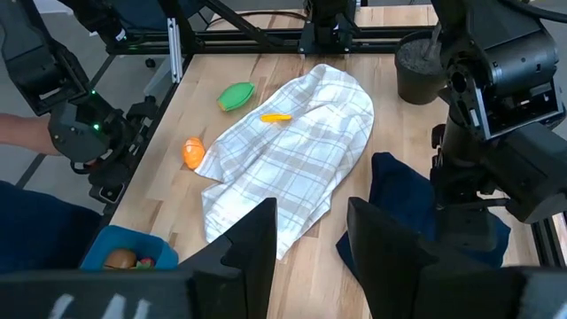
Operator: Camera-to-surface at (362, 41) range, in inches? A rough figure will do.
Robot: 27
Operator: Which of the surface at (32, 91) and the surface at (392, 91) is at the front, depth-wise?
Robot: surface at (32, 91)
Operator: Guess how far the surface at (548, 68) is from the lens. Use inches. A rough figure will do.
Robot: 10
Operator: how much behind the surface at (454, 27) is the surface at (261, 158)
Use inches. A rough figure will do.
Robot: 11
